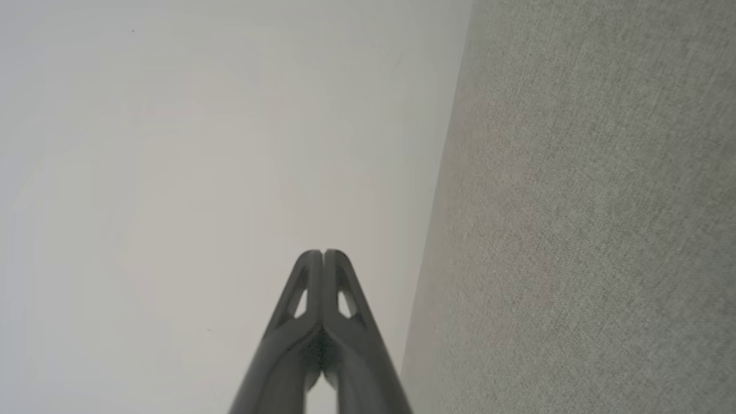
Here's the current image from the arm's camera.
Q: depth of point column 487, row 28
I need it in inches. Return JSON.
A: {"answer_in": 12.1}
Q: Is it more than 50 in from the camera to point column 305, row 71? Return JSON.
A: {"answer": false}
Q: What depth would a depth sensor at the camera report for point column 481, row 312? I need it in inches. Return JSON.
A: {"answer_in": 11.9}
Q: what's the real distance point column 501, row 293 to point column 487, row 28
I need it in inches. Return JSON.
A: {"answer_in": 7.2}
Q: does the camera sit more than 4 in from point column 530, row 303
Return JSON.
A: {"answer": true}
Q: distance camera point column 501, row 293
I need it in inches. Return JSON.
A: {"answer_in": 10.8}
